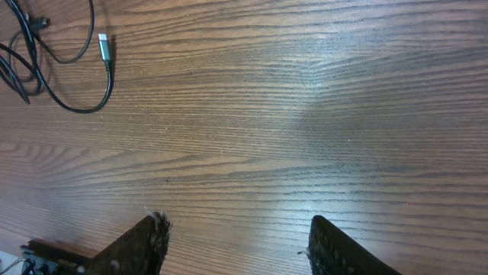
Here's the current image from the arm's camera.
The hand-frame displacement from the fingertips to the grey connector seen at (x=104, y=44) is 6.3 in left, 2.0 in up and 9.0 in forward.
